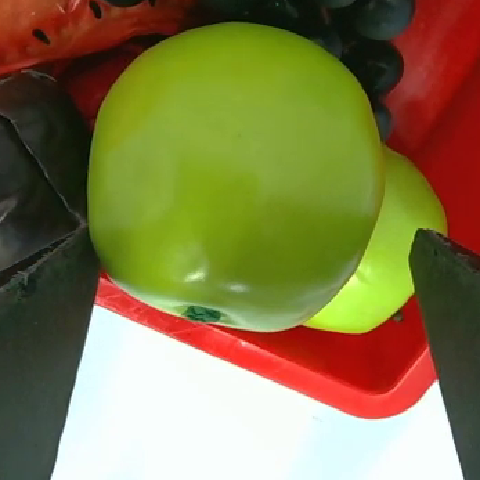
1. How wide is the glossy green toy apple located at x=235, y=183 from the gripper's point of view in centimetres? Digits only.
7.1
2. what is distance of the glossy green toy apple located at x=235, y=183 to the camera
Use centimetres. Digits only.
11.6
